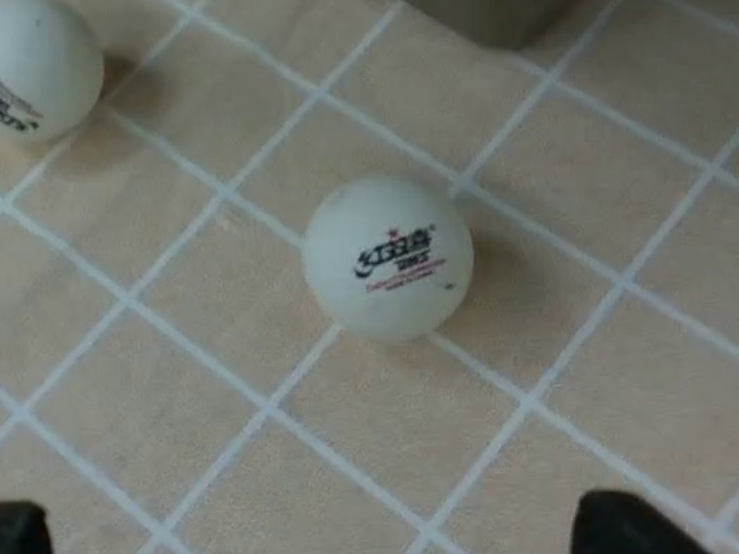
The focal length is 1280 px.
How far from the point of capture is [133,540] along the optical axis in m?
0.294

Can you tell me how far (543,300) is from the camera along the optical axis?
0.316 m

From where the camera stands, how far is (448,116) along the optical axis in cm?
34.2

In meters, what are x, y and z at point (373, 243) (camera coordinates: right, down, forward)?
(0.001, -0.007, 0.283)

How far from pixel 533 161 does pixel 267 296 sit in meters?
0.077

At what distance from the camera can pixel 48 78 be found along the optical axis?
12.59 inches

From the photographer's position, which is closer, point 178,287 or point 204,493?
point 204,493

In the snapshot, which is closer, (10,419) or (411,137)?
(10,419)

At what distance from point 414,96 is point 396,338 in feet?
0.264

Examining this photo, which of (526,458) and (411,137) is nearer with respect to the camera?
(526,458)

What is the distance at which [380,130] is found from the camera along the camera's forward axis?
342 mm

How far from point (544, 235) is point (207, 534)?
11.1 centimetres

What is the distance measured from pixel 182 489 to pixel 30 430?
4.2 cm

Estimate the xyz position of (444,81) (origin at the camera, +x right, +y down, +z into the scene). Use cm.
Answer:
(2.0, -5.3, 34.8)

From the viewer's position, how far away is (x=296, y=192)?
13.17 inches

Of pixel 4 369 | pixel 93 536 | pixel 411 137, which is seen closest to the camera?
pixel 93 536

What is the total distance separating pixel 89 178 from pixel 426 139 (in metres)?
0.091

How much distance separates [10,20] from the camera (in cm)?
32.0

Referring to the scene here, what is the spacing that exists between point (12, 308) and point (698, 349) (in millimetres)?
169

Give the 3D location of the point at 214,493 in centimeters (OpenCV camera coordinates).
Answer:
(-3.6, 5.1, 29.8)

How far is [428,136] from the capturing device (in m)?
0.340

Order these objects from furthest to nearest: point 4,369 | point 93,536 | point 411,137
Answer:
point 411,137
point 4,369
point 93,536

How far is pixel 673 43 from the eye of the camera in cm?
34.8
